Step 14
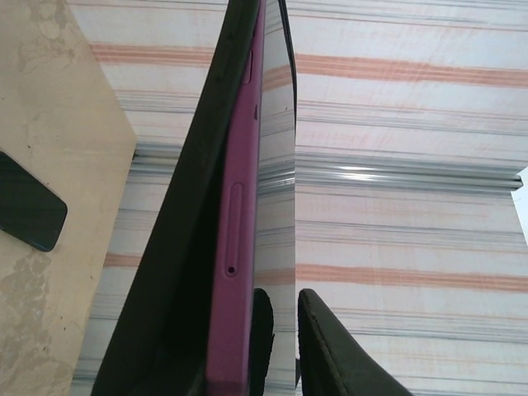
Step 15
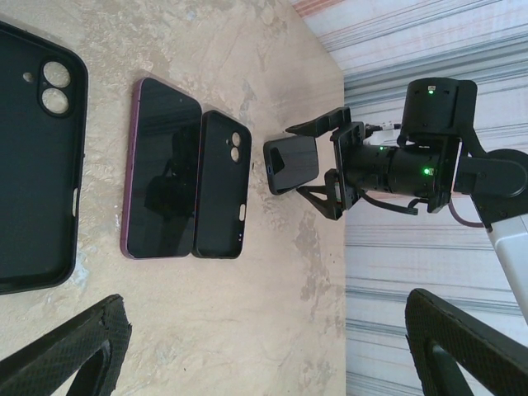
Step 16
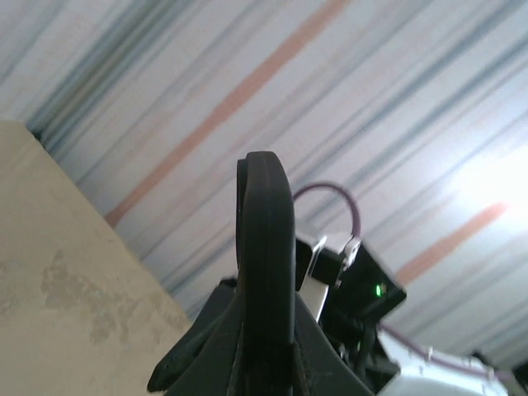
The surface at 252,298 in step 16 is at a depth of 6.7 centimetres.
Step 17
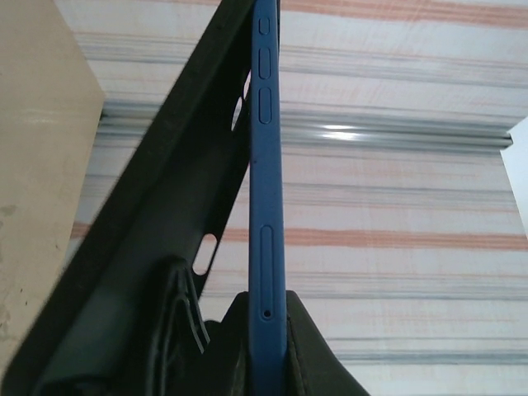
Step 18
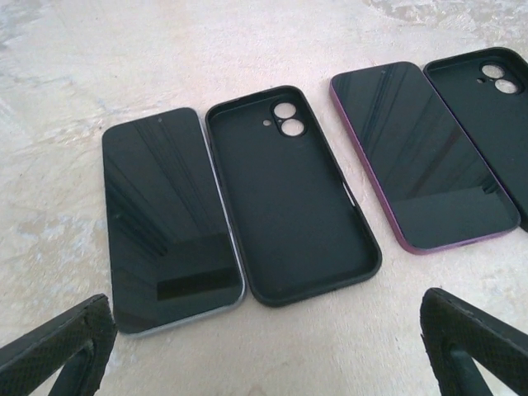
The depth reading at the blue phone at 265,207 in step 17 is 7.7 centimetres.
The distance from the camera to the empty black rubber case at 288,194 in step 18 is 20.0 centimetres.
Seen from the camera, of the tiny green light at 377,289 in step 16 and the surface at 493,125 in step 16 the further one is the surface at 493,125 in step 16.
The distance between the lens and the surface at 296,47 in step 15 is 52.3 centimetres.
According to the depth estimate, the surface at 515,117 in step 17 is 72.7 centimetres from the camera.
